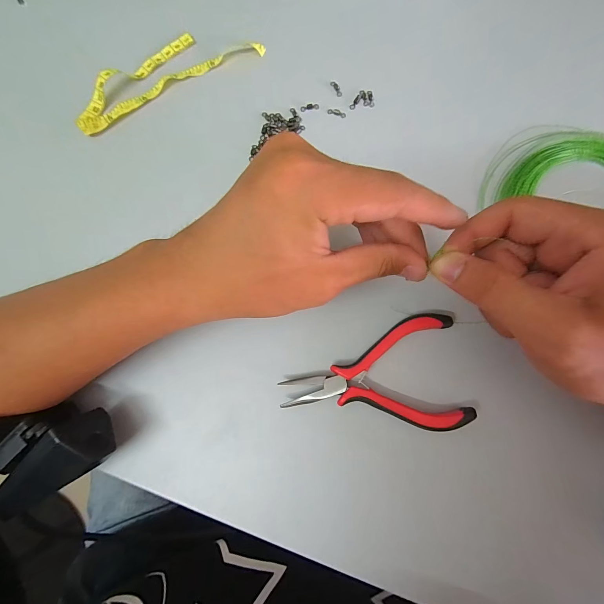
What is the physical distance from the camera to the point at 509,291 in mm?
145

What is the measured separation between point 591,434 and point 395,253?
197mm

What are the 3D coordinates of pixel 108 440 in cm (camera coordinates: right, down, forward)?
(-11.2, 8.0, 17.9)

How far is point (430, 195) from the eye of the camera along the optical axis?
142 millimetres

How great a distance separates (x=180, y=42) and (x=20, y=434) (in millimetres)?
311

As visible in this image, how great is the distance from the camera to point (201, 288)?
14.6 cm

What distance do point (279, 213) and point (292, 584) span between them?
32.3 cm

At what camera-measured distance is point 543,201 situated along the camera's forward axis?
0.487 feet

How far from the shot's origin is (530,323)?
5.51 inches

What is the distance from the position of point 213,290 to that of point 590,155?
0.963ft

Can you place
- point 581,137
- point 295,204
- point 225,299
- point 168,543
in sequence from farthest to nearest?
point 168,543
point 581,137
point 225,299
point 295,204

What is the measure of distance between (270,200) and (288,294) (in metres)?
0.046

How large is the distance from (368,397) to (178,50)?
1.050 ft

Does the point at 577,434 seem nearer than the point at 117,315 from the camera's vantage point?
No

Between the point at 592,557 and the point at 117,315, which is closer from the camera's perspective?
the point at 117,315

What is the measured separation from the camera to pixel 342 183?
0.402 ft

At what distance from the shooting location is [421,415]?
194 mm

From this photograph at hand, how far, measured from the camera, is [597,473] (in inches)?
8.15

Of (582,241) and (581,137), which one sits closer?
(582,241)

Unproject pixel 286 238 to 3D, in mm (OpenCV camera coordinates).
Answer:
(-7, -27, 130)

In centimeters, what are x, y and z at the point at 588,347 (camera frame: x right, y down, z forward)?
(12.1, 1.9, 13.1)

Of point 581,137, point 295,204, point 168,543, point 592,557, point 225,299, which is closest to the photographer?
point 295,204

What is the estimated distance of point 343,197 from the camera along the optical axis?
0.411 feet
